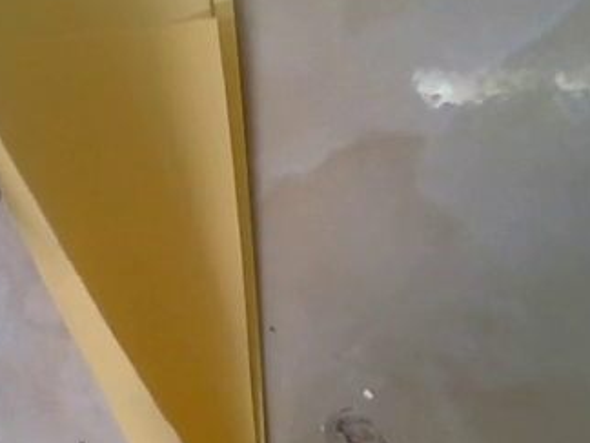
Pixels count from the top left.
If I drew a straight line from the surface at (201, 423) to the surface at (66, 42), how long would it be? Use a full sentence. Between the surface at (201, 423) and the surface at (66, 42), the distance is 1.8 inches.
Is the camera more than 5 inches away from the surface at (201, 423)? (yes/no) No
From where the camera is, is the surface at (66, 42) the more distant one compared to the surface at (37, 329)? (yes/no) No
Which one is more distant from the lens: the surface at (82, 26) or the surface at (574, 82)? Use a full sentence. Looking at the surface at (82, 26) and the surface at (574, 82), the one further back is the surface at (82, 26).
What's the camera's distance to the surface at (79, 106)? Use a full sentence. The estimated depth of the surface at (79, 106) from the camera is 3.1 inches.
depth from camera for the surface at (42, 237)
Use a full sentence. The surface at (42, 237) has a depth from the camera of 3.4 inches.
